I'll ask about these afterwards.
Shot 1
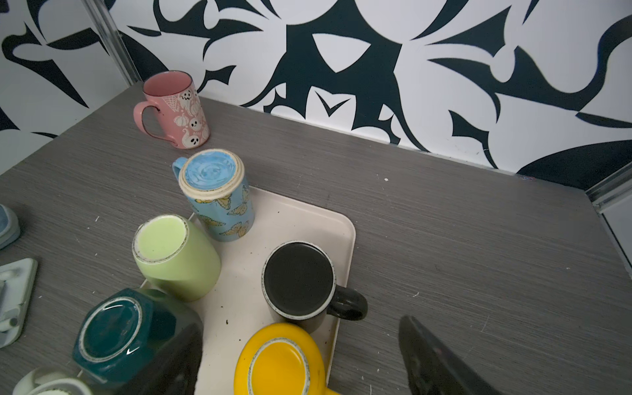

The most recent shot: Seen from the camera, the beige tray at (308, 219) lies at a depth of 38.9 centimeters.
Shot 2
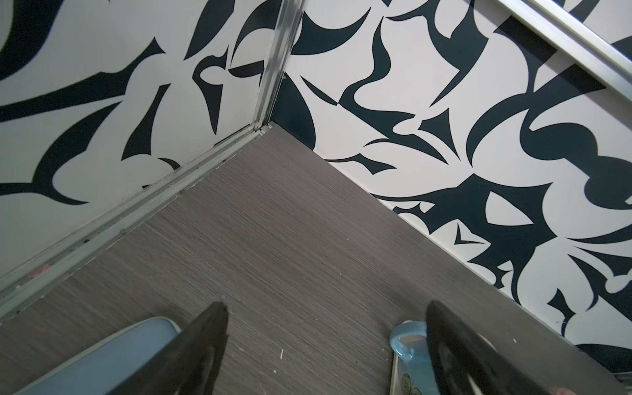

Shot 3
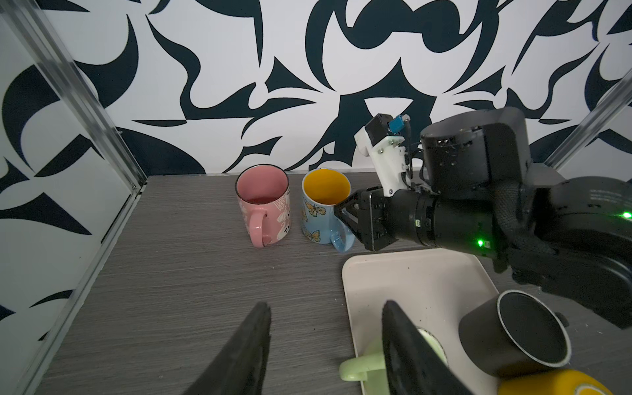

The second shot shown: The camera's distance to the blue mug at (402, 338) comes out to 32.5 centimeters.
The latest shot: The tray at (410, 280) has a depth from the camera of 39.8 centimeters.
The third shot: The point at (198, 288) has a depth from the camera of 36.3 centimeters.
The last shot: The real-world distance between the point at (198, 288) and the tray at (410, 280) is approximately 36.4 centimeters.
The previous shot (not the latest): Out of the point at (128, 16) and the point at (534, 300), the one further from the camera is the point at (534, 300).
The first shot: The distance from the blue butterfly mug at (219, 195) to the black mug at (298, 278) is 13.6 centimeters.
